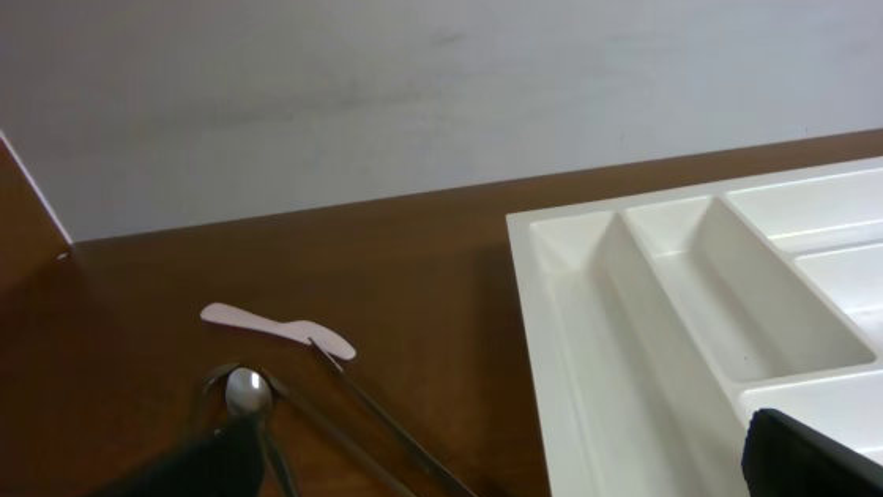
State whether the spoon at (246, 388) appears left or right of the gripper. left
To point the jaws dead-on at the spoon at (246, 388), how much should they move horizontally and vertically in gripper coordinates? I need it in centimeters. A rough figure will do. 17 to the left, then 16 down
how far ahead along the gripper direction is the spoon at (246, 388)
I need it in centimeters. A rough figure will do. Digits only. 20
